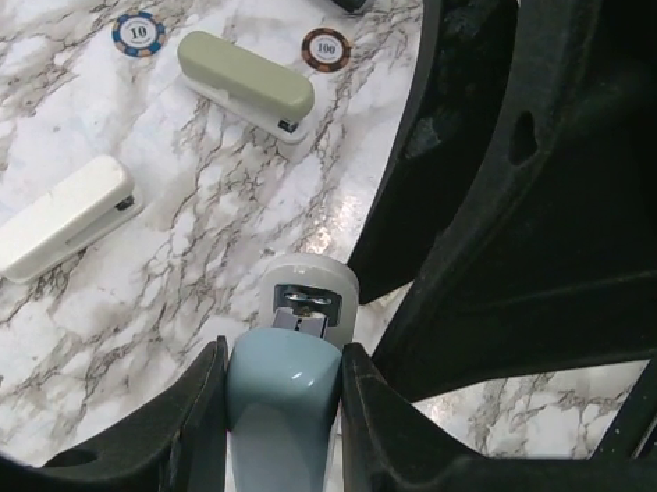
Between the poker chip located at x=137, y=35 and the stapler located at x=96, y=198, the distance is 6 inches.
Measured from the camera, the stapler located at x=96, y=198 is 13 inches away.
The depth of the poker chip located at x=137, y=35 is 17 inches.
